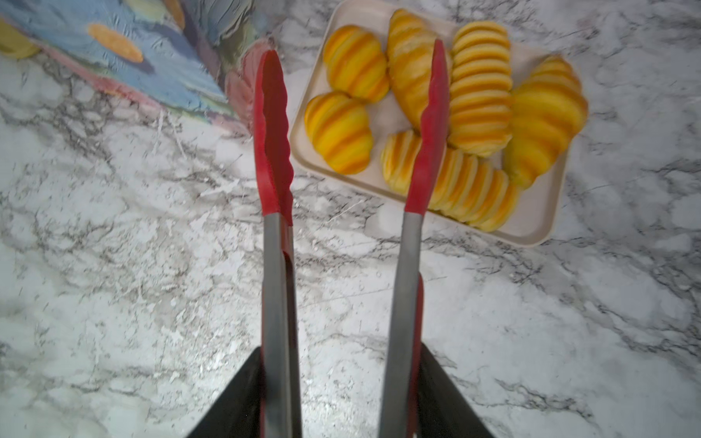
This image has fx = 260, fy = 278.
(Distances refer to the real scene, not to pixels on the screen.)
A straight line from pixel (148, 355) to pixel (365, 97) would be 357 mm long.
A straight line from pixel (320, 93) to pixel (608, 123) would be 349 mm long.
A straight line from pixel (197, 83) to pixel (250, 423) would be 250 mm long.
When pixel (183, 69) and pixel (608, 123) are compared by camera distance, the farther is pixel (608, 123).
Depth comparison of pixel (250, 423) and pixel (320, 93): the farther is pixel (320, 93).
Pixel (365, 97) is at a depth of 296 mm.
